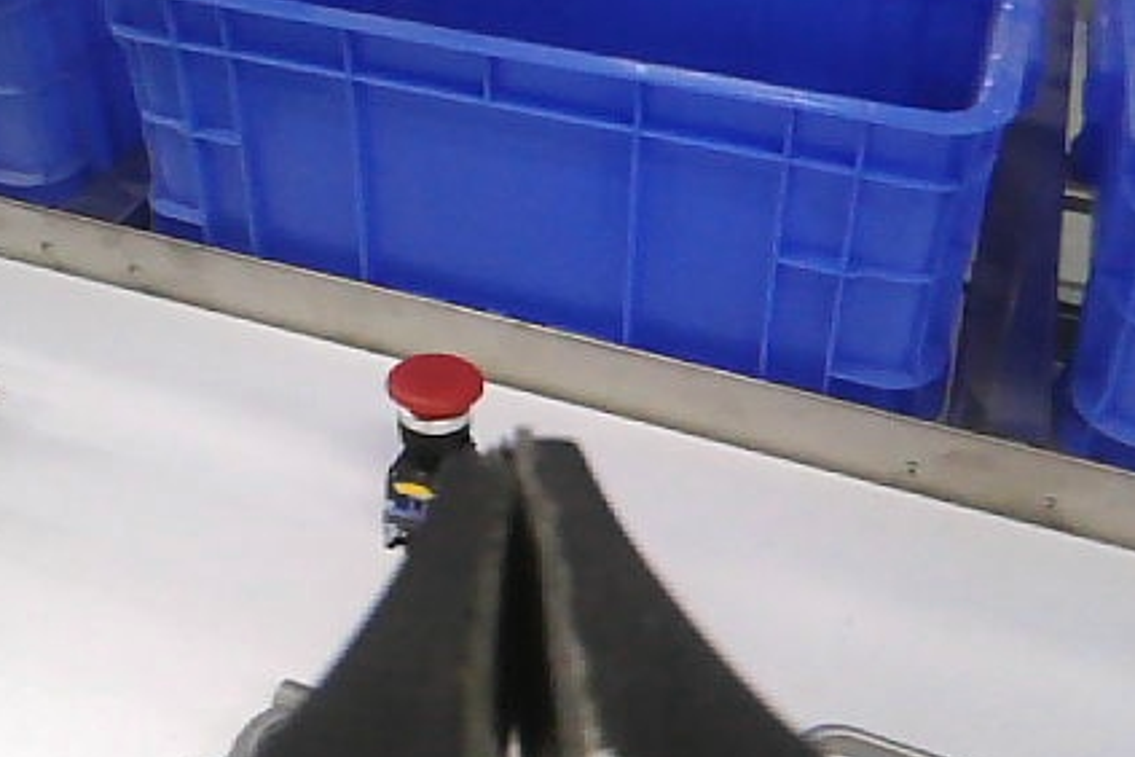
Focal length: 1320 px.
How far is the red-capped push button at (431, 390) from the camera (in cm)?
50.6
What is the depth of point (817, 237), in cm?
55.7
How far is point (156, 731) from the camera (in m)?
0.448
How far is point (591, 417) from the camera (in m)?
0.628
